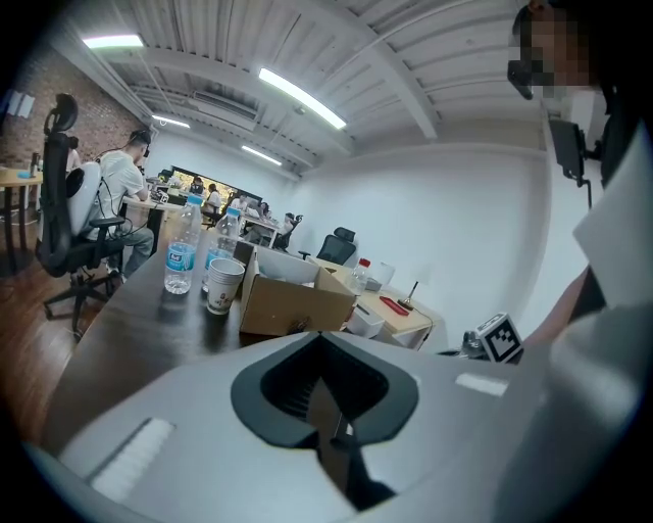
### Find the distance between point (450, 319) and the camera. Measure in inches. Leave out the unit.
41.7

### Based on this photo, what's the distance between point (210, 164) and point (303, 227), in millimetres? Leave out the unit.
3060

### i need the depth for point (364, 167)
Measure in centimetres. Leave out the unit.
225.5

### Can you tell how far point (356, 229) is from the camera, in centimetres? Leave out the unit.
216.9

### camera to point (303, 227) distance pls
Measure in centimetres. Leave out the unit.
341.2

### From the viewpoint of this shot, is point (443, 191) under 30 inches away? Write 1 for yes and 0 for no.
0

